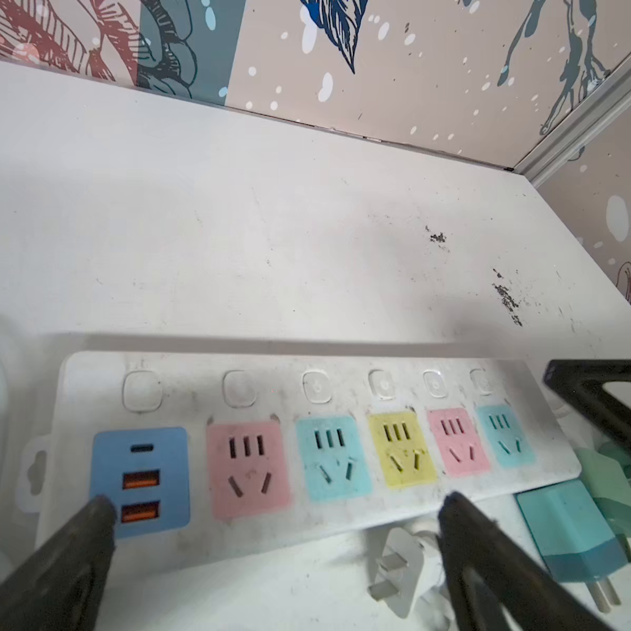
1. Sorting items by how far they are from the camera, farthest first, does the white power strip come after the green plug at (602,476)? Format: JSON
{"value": "yes"}
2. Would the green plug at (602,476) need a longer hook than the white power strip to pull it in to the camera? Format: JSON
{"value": "yes"}
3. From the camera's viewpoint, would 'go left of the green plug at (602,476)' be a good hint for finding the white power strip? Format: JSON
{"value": "yes"}
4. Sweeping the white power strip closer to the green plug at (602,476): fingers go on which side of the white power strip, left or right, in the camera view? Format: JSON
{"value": "left"}
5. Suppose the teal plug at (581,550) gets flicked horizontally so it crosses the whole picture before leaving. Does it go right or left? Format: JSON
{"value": "left"}
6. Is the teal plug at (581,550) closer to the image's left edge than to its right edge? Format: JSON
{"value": "no"}
